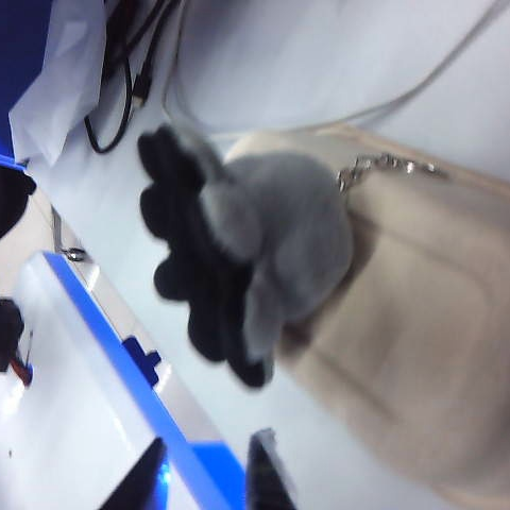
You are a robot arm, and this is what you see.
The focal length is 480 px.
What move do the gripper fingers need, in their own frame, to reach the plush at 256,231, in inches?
To get to the plush at 256,231: 0.4 in to the right, 0.9 in up and 1.8 in forward.
